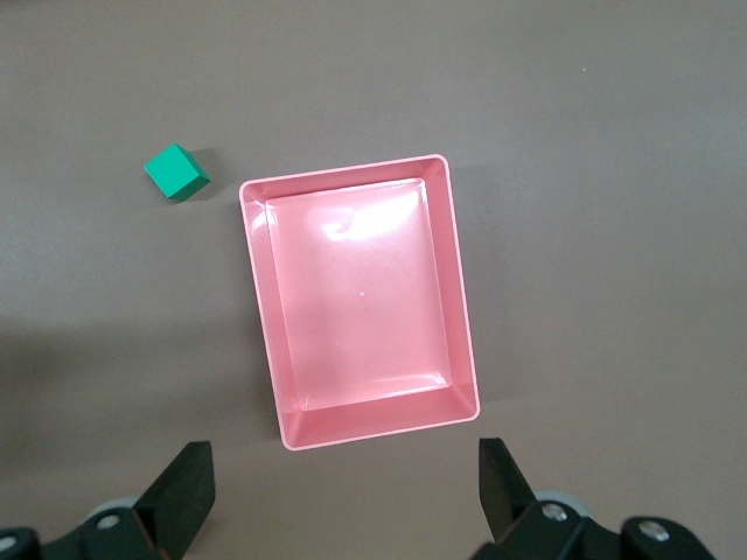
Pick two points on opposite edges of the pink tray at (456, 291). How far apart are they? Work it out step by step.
Real size ≈ 32.4 cm
Opposite edges: (342, 169), (380, 435)
Apparent size = sqrt((380 - 342)^2 + (435 - 169)^2) = 269 px
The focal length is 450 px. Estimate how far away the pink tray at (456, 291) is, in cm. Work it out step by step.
Depth = focal length * real size / apparent size = 450 * 32.4 / 269 = 54.2 cm
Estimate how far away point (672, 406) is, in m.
0.671
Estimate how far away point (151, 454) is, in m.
0.627
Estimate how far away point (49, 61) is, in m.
0.575
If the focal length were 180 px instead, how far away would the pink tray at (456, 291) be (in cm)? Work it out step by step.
Depth = focal length * real size / apparent size = 180 * 32.4 / 269 = 21.7 cm
